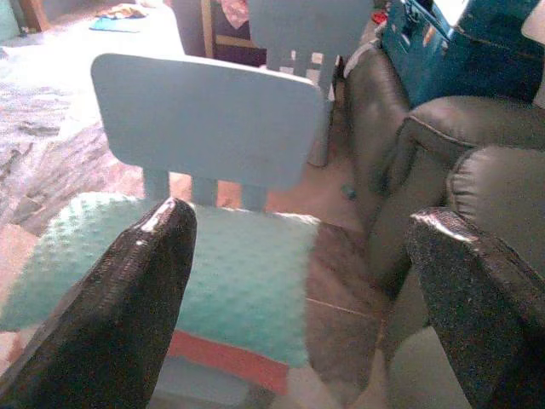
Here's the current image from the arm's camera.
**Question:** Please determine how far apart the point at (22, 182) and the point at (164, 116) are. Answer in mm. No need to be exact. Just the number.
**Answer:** 979

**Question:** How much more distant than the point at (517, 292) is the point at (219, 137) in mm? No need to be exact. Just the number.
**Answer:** 513

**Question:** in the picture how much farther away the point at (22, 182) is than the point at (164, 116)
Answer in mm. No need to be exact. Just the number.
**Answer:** 664

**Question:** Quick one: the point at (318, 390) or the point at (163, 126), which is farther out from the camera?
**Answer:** point at (318, 390)

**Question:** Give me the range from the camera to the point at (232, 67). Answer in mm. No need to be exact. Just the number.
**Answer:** 522

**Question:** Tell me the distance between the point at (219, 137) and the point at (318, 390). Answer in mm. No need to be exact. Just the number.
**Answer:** 632

